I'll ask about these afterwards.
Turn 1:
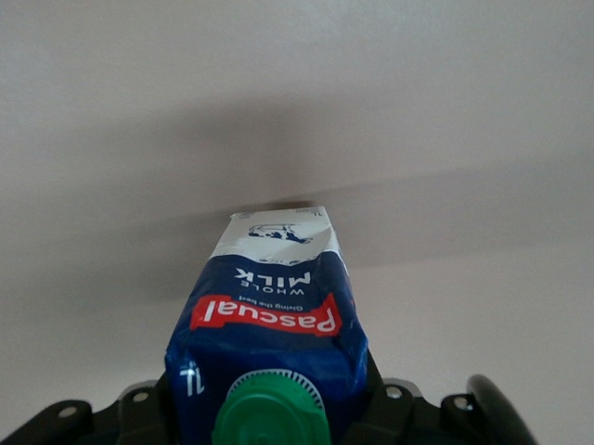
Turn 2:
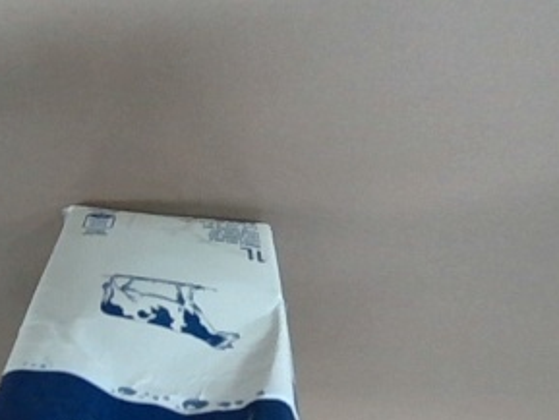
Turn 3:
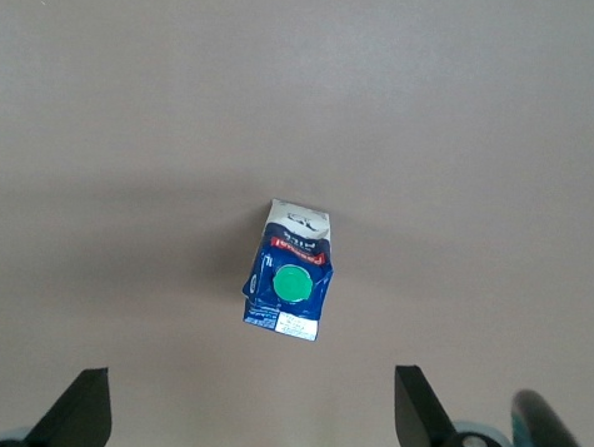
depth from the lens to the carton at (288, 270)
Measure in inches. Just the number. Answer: 17.6
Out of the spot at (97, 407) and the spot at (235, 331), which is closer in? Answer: spot at (97, 407)
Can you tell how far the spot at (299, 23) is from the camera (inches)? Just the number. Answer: 22.4
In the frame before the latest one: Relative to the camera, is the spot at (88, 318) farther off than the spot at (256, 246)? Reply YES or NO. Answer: NO
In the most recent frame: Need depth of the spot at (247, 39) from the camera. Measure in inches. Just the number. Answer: 22.6
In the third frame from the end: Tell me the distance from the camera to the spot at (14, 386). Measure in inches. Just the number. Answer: 16.2
